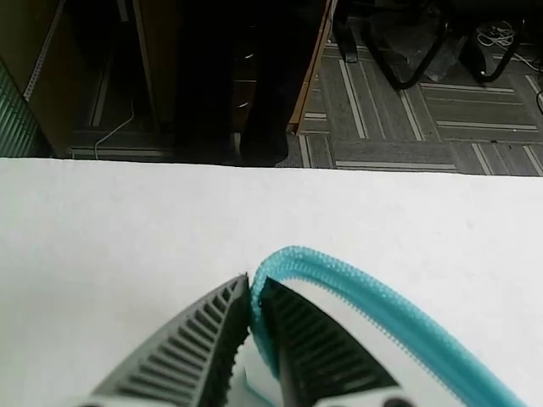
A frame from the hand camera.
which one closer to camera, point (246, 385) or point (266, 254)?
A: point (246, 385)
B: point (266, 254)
A

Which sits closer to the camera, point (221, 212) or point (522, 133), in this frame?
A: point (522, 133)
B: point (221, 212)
B

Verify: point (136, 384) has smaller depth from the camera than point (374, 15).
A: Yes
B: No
A

